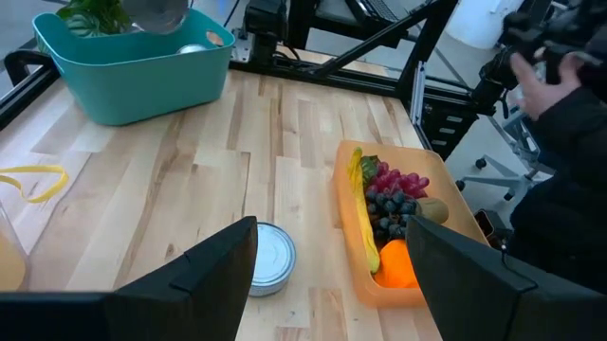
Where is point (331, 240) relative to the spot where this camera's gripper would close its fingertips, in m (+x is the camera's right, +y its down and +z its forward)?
(0.026, 0.077, 0.332)

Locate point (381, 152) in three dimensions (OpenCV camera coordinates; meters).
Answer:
(0.128, -0.035, 0.521)

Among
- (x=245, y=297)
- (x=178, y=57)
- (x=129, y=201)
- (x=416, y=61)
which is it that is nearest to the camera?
(x=245, y=297)

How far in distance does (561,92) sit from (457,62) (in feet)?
12.162

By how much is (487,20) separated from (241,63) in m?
4.199

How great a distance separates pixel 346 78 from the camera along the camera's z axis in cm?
77.5

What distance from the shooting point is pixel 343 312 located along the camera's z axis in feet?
1.217

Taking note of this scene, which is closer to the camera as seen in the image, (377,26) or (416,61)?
(416,61)

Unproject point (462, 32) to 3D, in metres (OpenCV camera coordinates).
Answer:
(2.007, -1.812, 3.905)

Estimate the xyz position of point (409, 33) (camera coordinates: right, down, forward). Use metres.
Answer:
(0.251, -0.340, 0.741)

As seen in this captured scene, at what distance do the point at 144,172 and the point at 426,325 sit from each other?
43.9 cm

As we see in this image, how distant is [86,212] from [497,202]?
90.17 inches

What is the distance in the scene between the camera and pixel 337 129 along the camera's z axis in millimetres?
643

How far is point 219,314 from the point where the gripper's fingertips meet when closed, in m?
0.050

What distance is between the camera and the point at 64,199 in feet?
1.284

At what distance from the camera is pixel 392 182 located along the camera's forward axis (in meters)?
0.481

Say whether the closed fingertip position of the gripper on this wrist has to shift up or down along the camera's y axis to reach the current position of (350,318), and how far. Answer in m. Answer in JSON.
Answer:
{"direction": "down", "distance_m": 0.155}

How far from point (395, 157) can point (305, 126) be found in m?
0.194

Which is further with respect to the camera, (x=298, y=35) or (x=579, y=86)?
(x=298, y=35)

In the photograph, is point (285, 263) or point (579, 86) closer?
point (285, 263)

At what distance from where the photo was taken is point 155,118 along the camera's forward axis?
1.765 feet

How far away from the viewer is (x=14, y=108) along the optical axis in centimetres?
46.9

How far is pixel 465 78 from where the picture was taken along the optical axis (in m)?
3.314

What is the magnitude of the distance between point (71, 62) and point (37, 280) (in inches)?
10.93

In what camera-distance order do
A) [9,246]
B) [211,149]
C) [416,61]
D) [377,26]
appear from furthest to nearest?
1. [377,26]
2. [416,61]
3. [211,149]
4. [9,246]

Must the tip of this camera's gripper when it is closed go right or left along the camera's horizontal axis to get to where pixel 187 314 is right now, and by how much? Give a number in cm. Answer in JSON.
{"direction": "left", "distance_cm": 3.2}

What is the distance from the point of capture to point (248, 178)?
1.605 feet
